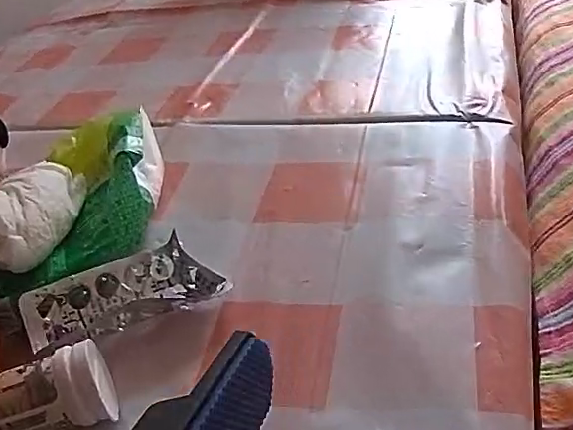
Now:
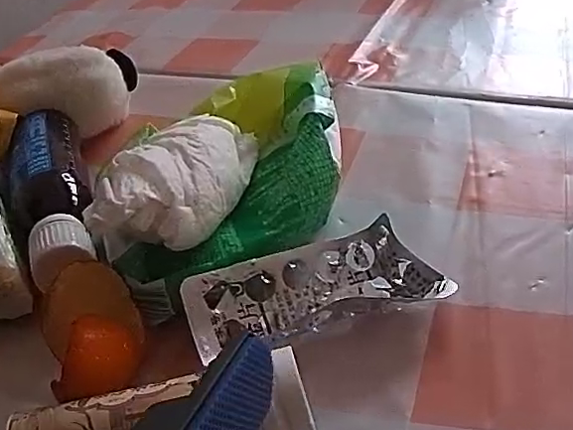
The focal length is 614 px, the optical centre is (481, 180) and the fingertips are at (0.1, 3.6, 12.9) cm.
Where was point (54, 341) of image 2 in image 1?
out of view
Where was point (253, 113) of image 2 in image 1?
[85, 157]
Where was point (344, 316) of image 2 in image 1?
[143, 316]
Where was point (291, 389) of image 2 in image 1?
[83, 374]
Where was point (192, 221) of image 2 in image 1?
[24, 247]
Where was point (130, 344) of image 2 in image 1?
out of view
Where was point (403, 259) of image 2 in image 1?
[192, 267]
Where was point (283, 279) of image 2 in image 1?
[96, 290]
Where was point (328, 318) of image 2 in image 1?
[130, 318]
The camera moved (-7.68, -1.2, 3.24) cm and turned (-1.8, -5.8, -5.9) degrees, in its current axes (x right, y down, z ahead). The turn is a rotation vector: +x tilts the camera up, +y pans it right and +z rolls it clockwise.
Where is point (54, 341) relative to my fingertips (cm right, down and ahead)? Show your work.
In image 1: out of view, so can't triangulate
Estimated depth ≈ 16.8 cm
Right of the camera ≈ -14.7 cm
Down from the camera ≈ 5.5 cm
From the fingertips = (right, down, depth) − fingertips = (-14.7, 5.5, 16.8) − (0.1, 3.6, 12.9) = (-14.8, 1.9, 3.9) cm
Would the fingertips close on that exact spot? no
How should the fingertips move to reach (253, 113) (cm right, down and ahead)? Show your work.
In image 1: (85, 157)
Lens distortion: too large to triangulate
Estimated depth ≈ 27.2 cm
Right of the camera ≈ -10.7 cm
Down from the camera ≈ -3.1 cm
From the fingertips = (right, down, depth) − fingertips = (-10.7, -3.1, 27.2) − (0.1, 3.6, 12.9) = (-10.8, -6.7, 14.3) cm
Would the fingertips close on that exact spot? no
